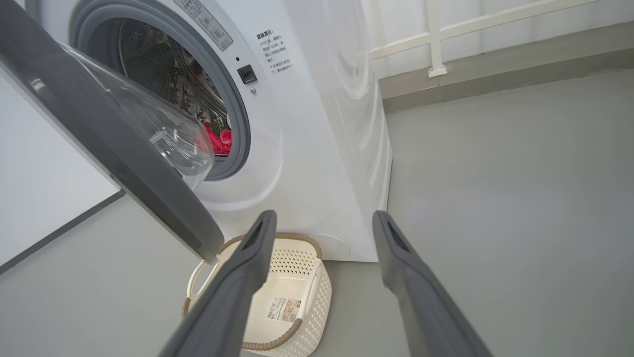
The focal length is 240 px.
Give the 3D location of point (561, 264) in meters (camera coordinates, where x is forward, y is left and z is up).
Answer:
(0.400, -0.426, -0.149)

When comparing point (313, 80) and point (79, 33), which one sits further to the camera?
point (79, 33)

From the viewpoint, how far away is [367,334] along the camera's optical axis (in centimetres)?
43.7

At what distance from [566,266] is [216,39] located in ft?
2.122

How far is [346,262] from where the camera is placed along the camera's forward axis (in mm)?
569

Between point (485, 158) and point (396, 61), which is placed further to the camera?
point (396, 61)

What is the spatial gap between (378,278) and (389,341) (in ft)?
0.390

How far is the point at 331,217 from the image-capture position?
17.80 inches

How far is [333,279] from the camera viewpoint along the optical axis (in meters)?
0.547

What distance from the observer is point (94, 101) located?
17.9 centimetres

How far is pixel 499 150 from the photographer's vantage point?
0.644 metres

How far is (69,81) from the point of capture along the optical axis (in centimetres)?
17.1

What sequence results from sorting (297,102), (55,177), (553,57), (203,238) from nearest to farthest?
(203,238), (297,102), (553,57), (55,177)

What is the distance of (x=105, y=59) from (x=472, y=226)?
2.550 feet

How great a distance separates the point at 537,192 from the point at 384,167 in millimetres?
331

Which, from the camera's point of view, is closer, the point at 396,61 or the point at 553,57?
the point at 553,57

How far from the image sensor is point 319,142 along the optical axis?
346 millimetres

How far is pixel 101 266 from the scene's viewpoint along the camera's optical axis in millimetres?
1008

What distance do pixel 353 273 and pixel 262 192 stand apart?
0.270 meters

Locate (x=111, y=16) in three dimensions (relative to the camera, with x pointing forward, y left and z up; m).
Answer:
(0.317, 0.275, 0.219)

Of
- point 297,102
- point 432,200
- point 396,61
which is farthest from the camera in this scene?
point 396,61

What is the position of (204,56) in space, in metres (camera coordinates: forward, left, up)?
(0.323, 0.146, 0.162)
